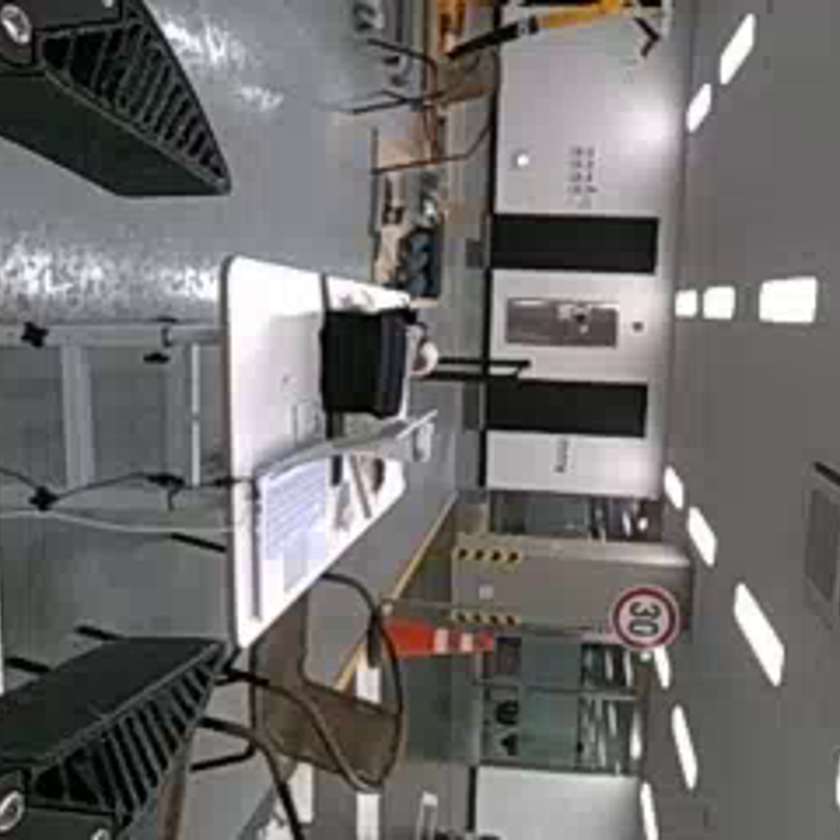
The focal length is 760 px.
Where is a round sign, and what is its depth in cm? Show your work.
Pixel: (645, 617)
Endpoints: (614, 617), (677, 617)
Apparent size = 677 - 614 = 63 px
True size ≈ 44.0 cm
Distance from the camera = focal length × true size / apparent size = 760 × 44.0 / 63 = 530.8 cm
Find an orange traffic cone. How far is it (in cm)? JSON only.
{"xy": [421, 638], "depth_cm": 488.3}
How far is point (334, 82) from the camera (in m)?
3.760
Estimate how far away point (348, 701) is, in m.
2.270
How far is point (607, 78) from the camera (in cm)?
904.7
